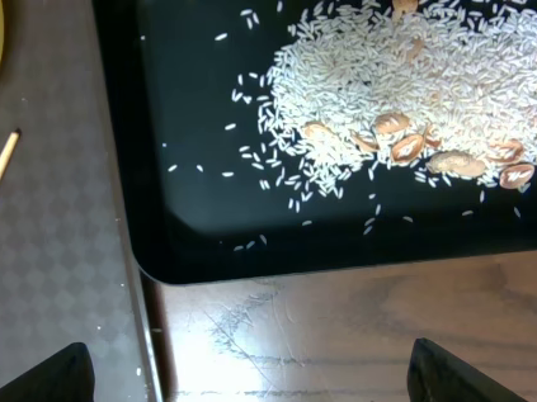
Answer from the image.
How far away is the black tray at (199,213) from the hand's fingertips? Roughly is fine. Say it as you would aloud. Seventeen centimetres.
